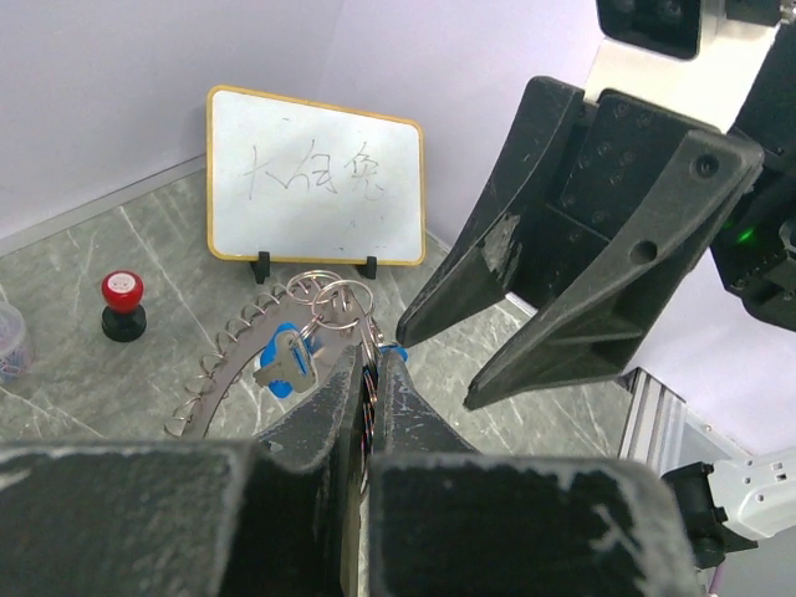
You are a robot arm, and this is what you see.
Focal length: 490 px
- the yellow-framed whiteboard at (x=319, y=183) span across (cm): 21.0
- lens-to-yellow-framed whiteboard at (x=319, y=183) distance (cm): 64.1
- the yellow-framed whiteboard at (x=319, y=183) long side (cm): 30.0
